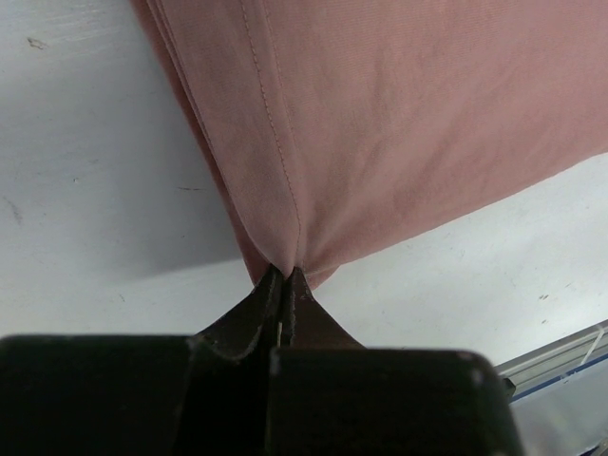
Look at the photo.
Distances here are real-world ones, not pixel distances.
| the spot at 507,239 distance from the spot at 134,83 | 20.7 cm |
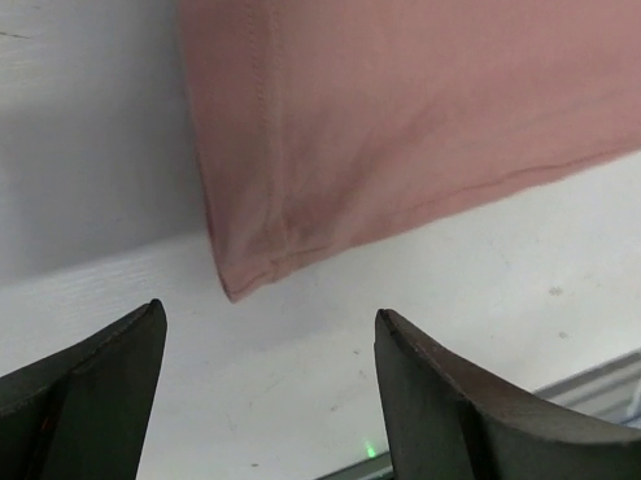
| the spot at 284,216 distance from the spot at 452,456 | 12.2 cm |
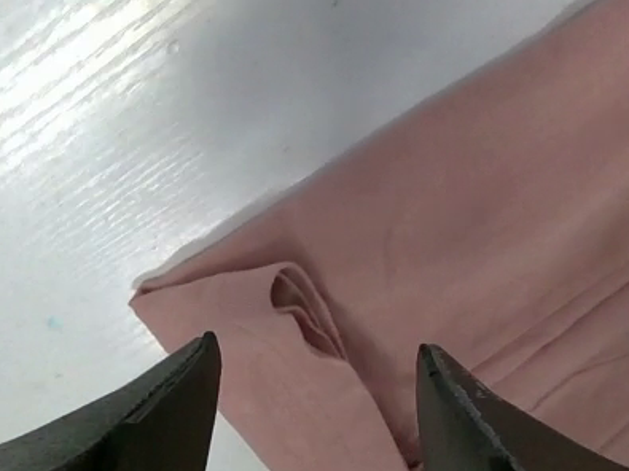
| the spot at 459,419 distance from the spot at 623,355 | 18.2 cm |
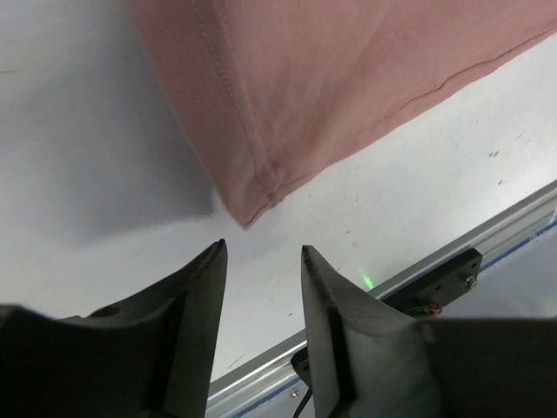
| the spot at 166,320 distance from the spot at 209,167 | 8.3 cm |
